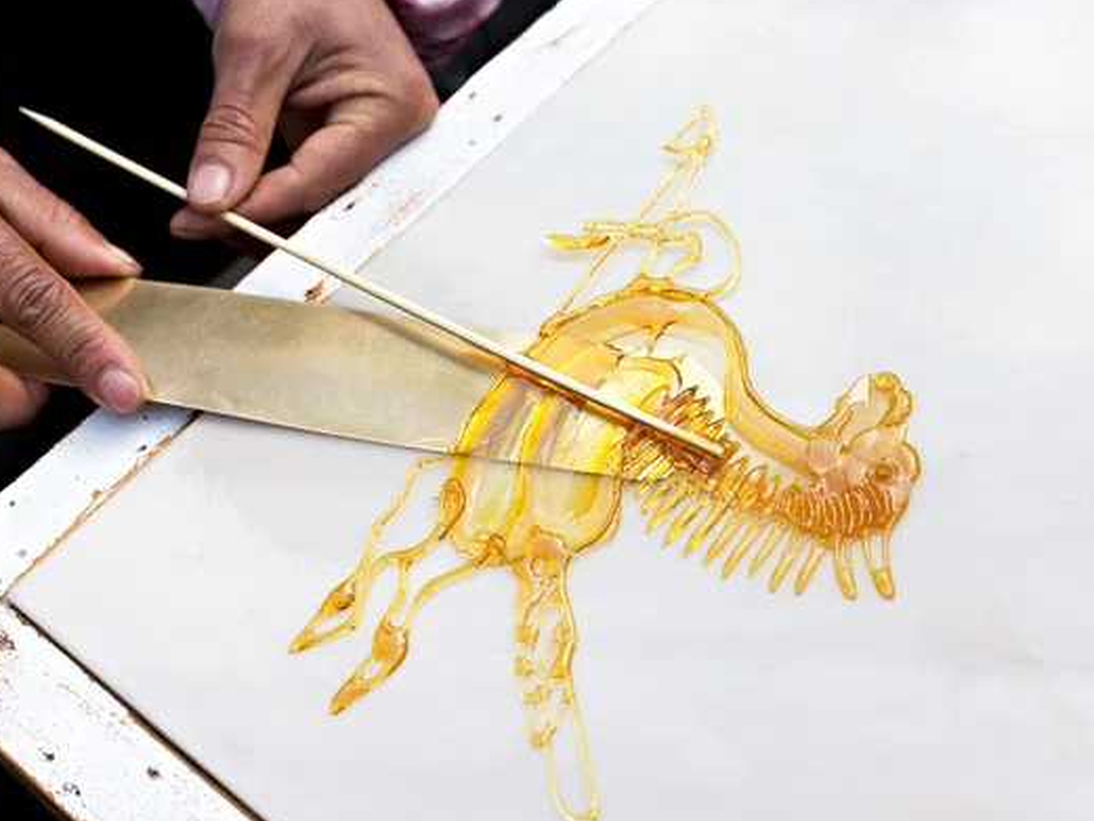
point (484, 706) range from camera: 539 mm.
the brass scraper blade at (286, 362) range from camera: 602 mm.
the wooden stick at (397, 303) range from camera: 602 mm.
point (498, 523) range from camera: 570 mm.
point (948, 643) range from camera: 533 mm.
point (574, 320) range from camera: 607 mm.
